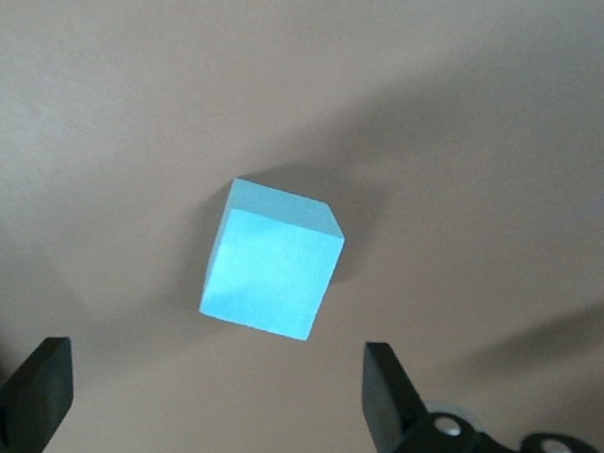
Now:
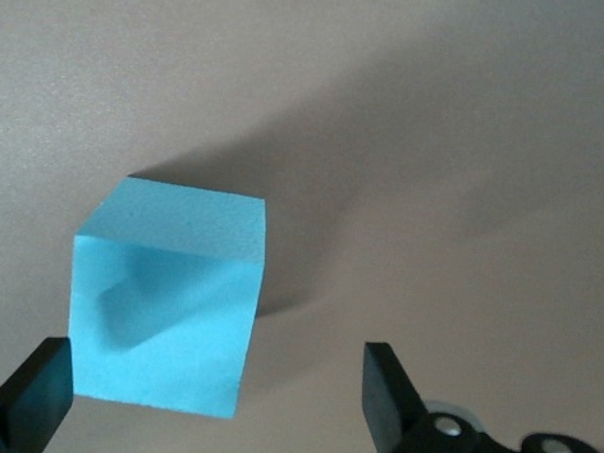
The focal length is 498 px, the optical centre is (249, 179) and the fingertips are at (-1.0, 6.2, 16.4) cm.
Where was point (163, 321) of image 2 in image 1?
[274, 270]
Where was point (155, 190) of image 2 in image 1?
[259, 188]
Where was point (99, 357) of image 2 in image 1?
[227, 290]
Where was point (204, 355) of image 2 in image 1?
[295, 294]
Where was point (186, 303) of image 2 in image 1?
[291, 259]
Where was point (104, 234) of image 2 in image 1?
[246, 210]
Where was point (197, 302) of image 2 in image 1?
[298, 259]
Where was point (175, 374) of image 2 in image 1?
[274, 305]
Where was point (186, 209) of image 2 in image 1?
[285, 203]
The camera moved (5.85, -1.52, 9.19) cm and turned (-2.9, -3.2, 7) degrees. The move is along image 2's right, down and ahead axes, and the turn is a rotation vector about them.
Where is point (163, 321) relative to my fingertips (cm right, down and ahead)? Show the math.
In image 1: (274, 270)
Lens distortion: small
Without the rotation = (274, 270) rotated by (2.9, 3.2, -7) degrees = (311, 239)
Disparity in x = 311 - 163 = 148 px
Pixels from centre = 311 - 249 = 62 px
Depth = (focal length · move right - pixels from centre · move ahead) / disparity = (498 · 5.85 - 62 · 9.19) / 148 = (2913.3 - 569.78) / 148 = 2343.52 / 148 = 15.8 cm
Right of the camera = (x - centre x) · depth / focal length = (163 - 249) · 15.8 / 498 = -2.7 cm
Down from the camera = (y - centre y) · depth / focal length = (321 - 179) · 15.8 / 498 = 4.5 cm
From the fingertips = (right, down, depth) - fingertips = (-2.7, 4.5, 15.8) - (-1.0, 6.2, 16.4) = (-1.7, -1.7, -0.6) cm
Would the fingertips close on that exact spot? maybe
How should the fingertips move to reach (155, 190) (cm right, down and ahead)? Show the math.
In image 1: (259, 188)
Lens distortion: small
Without the rotation = (259, 188) rotated by (2.9, 3.2, -7) degrees = (286, 160)
Disparity in x = 286 - 155 = 131 px
Pixels from centre = 286 - 249 = 37 px
Depth = (focal length · move right - pixels from centre · move ahead) / disparity = (498 · 5.85 - 37 · 9.19) / 131 = (2913.3 - 340.03) / 131 = 2573.27 / 131 = 19.6 cm
Right of the camera = (x - centre x) · depth / focal length = (155 - 249) · 19.6 / 498 = -3.7 cm
Down from the camera = (y - centre y) · depth / focal length = (190 - 179) · 19.6 / 498 = 0.4 cm
From the fingertips = (right, down, depth) - fingertips = (-3.7, 0.4, 19.6) - (-1.0, 6.2, 16.4) = (-2.7, -5.8, 3.2) cm
Would the fingertips close on that exact spot? no
